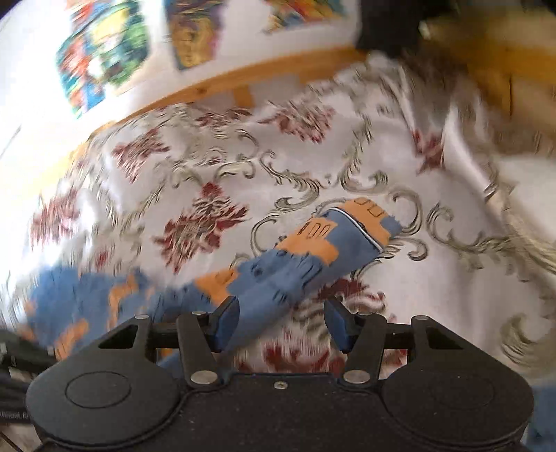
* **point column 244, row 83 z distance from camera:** 61.2 centimeters
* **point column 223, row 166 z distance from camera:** 41.7 centimeters
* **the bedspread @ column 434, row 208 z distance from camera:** 21.7 centimeters
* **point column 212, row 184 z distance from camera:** 41.7 centimeters
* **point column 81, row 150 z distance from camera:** 63.6 centimeters
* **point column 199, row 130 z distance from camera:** 48.3 centimeters
